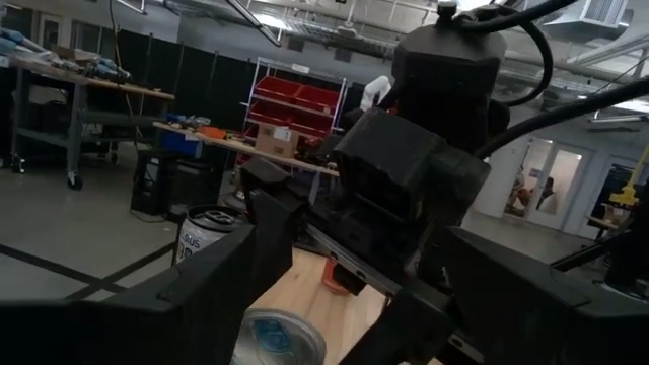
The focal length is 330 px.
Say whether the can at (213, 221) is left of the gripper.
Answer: yes
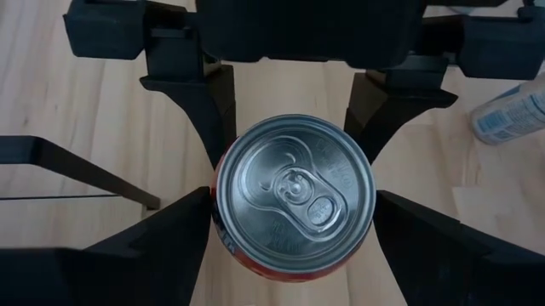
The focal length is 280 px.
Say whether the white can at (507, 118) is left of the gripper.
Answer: no
